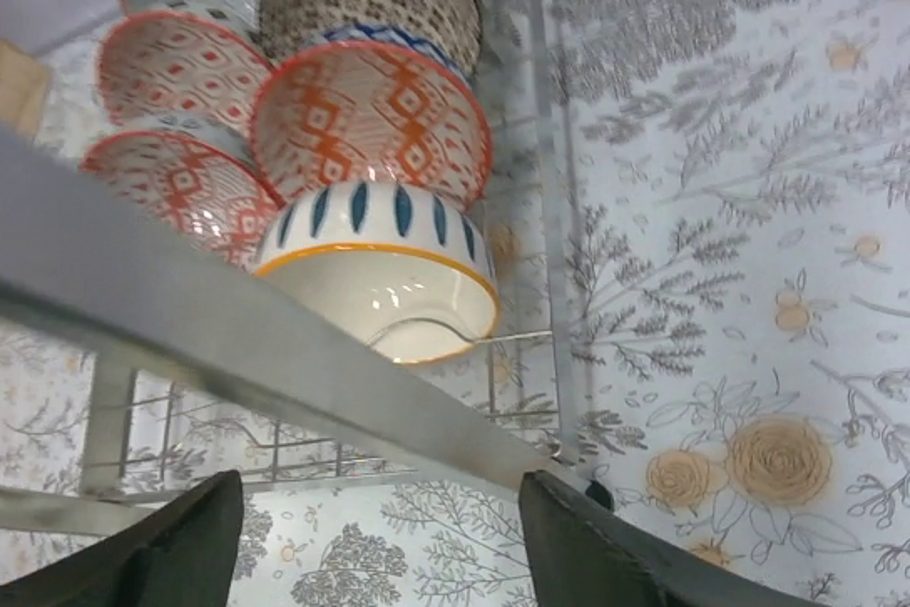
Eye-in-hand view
Right now, the flowered bowl located at (164, 59) is 12.1 inches from the gripper tips.
